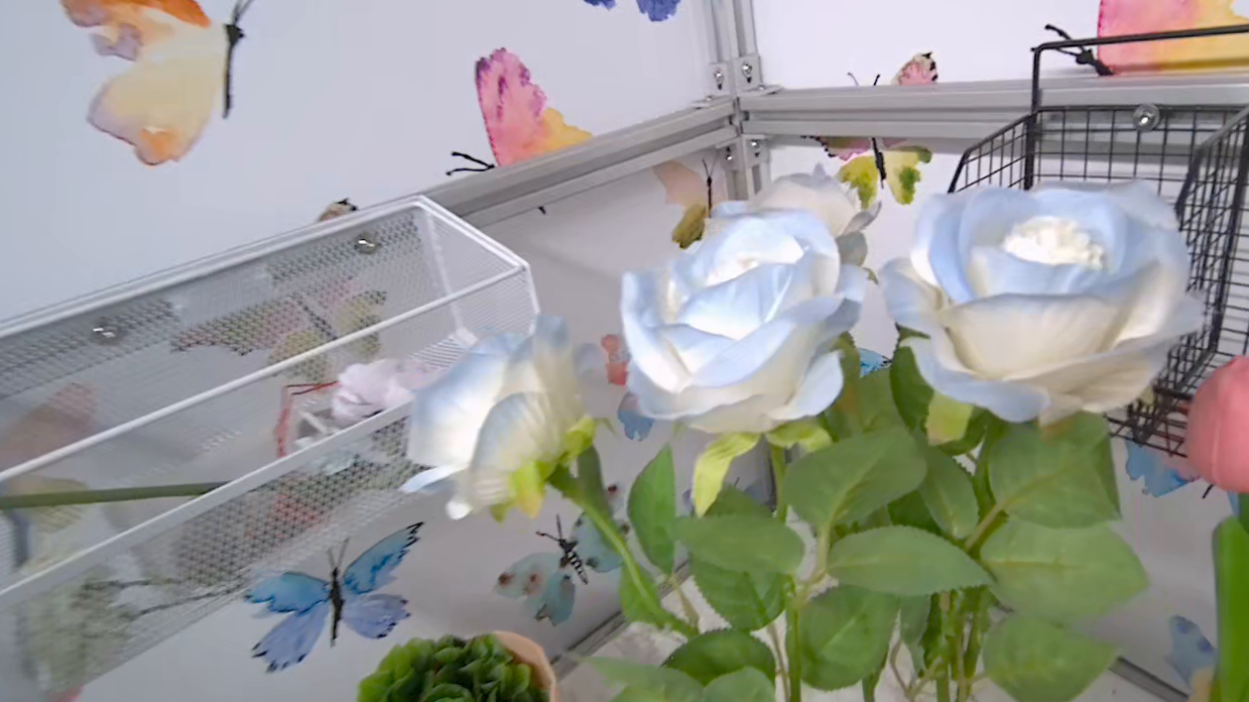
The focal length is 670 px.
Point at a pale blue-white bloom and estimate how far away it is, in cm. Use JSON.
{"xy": [1048, 305], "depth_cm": 16.8}
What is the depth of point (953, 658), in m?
0.24
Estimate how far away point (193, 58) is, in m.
0.40
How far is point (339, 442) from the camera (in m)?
0.32
